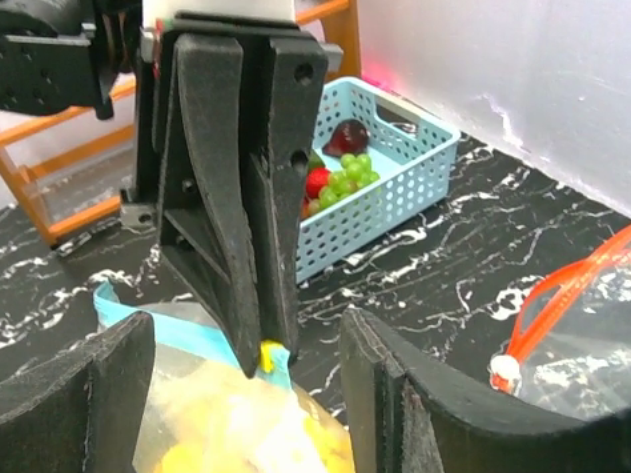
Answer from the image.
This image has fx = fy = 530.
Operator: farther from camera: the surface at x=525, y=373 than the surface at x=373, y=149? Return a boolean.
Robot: false
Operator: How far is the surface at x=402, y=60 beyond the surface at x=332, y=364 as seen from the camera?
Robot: 32.2cm
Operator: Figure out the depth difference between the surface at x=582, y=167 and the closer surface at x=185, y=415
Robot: 36.7cm
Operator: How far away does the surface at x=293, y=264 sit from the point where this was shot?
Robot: 20.2cm
